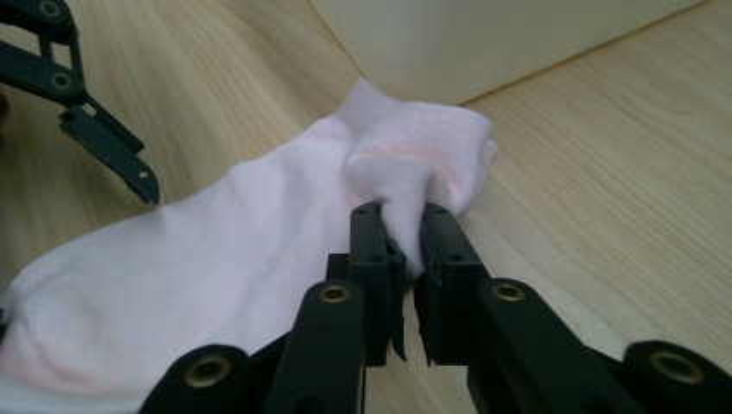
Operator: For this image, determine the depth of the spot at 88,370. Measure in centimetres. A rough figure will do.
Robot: 10 cm
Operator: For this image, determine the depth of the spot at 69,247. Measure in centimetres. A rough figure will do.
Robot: 13 cm
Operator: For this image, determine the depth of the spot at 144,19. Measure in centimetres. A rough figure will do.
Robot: 22 cm
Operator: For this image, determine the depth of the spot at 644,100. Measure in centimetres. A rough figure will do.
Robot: 18 cm
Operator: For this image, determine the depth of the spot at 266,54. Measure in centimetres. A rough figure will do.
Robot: 20 cm
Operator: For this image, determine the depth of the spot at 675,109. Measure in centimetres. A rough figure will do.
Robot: 17 cm
